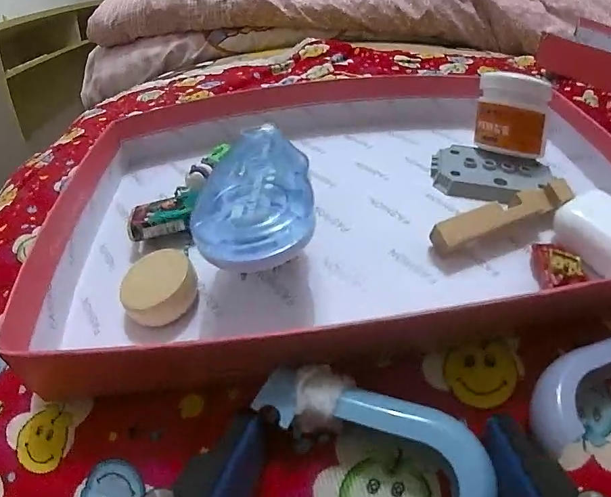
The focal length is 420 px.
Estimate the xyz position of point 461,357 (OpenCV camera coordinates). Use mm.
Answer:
(51, 35, 126)

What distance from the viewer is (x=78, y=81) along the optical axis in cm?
170.5

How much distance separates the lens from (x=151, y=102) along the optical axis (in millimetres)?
419

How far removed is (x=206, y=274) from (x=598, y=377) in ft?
0.497

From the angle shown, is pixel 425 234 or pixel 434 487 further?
pixel 425 234

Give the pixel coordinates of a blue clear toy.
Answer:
(257, 204)

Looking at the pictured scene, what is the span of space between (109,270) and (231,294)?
65mm

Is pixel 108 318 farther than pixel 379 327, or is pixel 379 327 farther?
pixel 108 318

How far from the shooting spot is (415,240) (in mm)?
167

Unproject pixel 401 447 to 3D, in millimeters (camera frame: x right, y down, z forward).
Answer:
(27, 57, 108)

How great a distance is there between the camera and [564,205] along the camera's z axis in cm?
15.3

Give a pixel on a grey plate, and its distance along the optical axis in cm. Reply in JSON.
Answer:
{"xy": [487, 173], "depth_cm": 19.0}

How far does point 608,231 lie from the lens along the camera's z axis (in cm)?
13.5

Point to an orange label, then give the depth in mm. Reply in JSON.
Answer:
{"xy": [514, 116], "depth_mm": 184}

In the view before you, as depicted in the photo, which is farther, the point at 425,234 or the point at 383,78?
the point at 383,78

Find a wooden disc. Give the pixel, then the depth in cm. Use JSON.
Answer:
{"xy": [159, 288], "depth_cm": 14.4}

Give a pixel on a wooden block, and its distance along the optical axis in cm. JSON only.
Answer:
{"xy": [497, 221], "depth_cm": 15.3}

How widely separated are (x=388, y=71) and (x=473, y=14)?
37.9 centimetres

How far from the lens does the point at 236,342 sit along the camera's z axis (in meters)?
0.104

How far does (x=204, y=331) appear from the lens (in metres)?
0.144

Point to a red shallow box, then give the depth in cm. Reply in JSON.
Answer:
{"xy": [362, 339], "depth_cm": 10.9}

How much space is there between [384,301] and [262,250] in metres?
0.050

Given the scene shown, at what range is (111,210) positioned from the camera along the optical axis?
21.3cm
